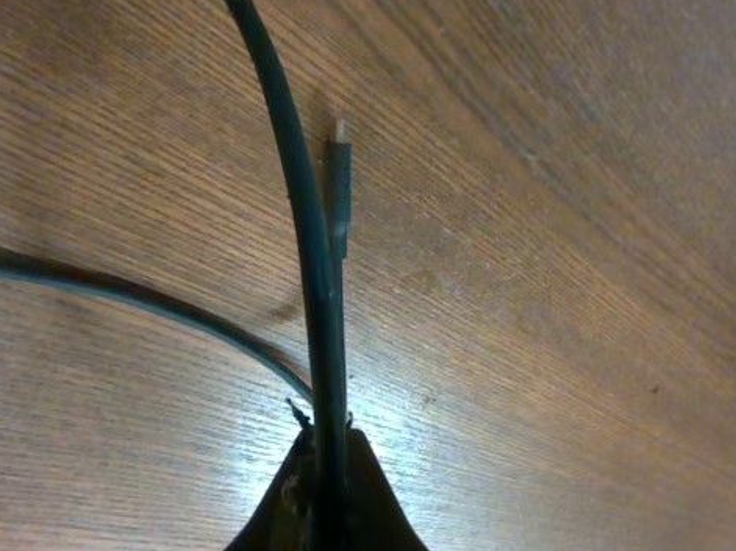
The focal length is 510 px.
- Quick one: how much further out is the spot at pixel (544,152) than the spot at pixel (214,311)?
- From the viewpoint, the spot at pixel (544,152) is farther than the spot at pixel (214,311) by approximately 4.2 centimetres.
- Estimate the camera's range to the spot at pixel (291,306).
- The estimated depth of the spot at pixel (291,306) from the camera is 16.6 centimetres.
- Can you tell how far the spot at pixel (613,362) is from the camera?
- The distance from the camera to the spot at pixel (613,362) is 26.4 centimetres.
- How do the spot at pixel (191,69) and the spot at pixel (271,183) compare, which is closer to the camera?
- For the spot at pixel (191,69) versus the spot at pixel (271,183), closer to the camera is the spot at pixel (191,69).
